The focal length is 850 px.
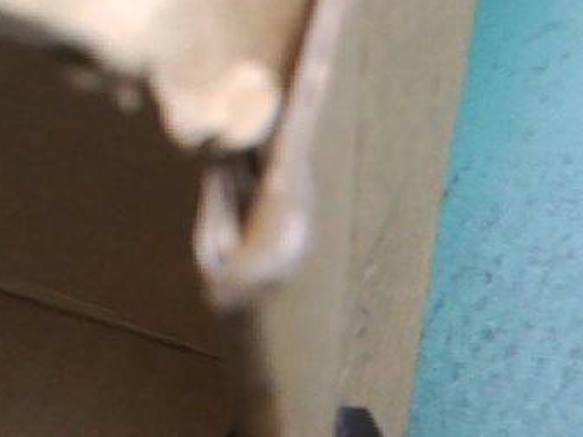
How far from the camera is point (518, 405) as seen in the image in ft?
0.77

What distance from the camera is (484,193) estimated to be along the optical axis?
27.3 cm

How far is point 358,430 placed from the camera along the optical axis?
10.9 cm

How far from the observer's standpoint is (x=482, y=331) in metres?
0.25

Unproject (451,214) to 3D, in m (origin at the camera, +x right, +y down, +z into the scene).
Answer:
(0.051, -0.001, 0.271)

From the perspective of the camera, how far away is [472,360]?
0.798 feet

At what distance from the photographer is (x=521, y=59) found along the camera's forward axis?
11.87 inches

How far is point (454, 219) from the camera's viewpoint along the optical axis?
0.27 metres

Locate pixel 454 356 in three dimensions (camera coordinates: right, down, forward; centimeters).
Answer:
(4.7, 4.0, 24.4)

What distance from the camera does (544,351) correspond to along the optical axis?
24.2 centimetres

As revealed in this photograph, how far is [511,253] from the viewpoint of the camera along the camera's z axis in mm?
260
